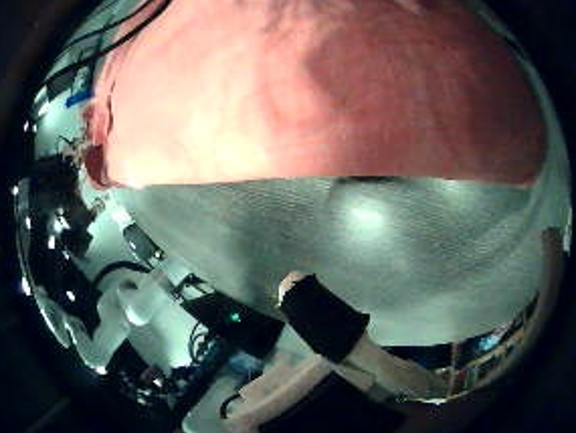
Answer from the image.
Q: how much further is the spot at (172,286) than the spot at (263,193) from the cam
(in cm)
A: 31.1 cm
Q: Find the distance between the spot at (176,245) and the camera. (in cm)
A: 25.0 cm
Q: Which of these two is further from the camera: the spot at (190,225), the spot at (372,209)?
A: The spot at (190,225)
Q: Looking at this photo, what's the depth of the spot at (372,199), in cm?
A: 7.3 cm
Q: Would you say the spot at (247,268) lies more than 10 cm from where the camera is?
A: Yes
